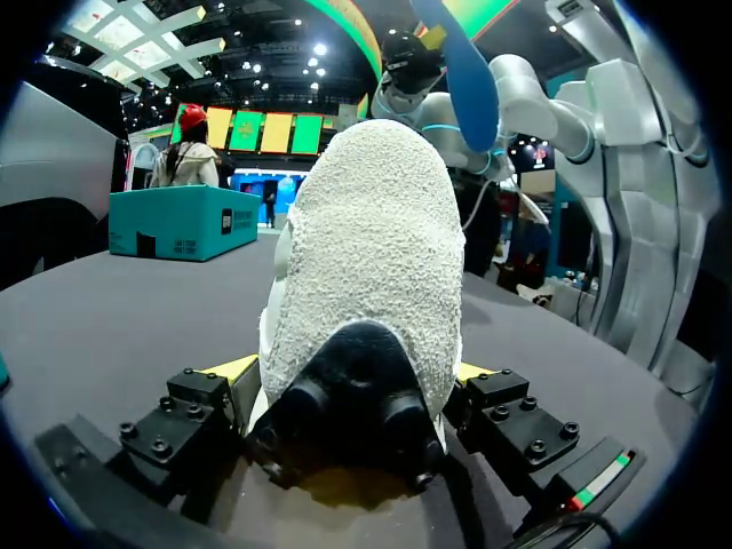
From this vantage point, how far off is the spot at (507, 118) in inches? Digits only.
14.2
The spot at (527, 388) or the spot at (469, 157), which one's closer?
spot at (527, 388)
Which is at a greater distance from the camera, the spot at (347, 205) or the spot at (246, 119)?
spot at (246, 119)
